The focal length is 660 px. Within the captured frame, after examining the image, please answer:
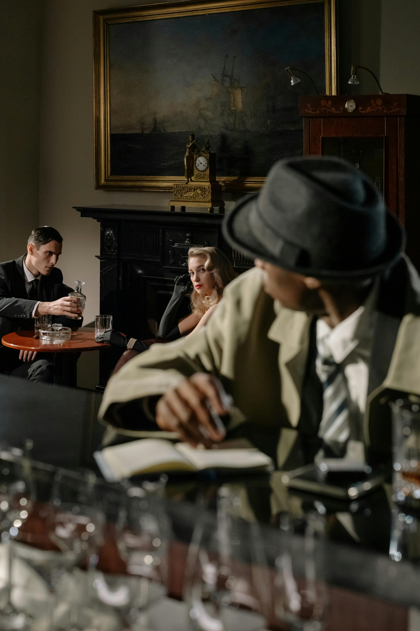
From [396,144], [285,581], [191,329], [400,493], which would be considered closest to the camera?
[285,581]

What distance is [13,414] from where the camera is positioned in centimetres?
146

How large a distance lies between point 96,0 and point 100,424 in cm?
525

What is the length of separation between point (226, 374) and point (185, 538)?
0.66 m

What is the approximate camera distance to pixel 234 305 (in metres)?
1.62

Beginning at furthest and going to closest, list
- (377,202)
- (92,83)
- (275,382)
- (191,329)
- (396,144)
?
(92,83)
(191,329)
(396,144)
(275,382)
(377,202)

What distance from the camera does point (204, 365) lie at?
1.62m

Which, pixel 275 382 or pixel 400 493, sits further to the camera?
pixel 275 382

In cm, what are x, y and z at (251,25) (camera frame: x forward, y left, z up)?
(490, -31, 214)

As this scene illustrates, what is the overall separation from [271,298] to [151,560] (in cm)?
92

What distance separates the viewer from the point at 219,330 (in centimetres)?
164

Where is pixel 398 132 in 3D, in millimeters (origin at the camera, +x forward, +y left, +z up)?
(3695, -1048, 1019)

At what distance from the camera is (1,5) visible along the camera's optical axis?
18.8 feet

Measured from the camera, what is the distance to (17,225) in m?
6.16

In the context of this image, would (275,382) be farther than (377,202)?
Yes

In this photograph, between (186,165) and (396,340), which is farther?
(186,165)

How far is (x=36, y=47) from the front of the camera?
20.0ft

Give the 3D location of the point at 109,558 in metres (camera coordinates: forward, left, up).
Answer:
(0.86, 0.13, -0.31)

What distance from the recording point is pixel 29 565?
0.91 meters

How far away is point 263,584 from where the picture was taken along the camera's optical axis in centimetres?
84

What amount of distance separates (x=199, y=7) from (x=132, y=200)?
1.64 metres

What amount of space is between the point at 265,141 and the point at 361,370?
3.77 m

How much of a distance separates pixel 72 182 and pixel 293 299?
5.04 m
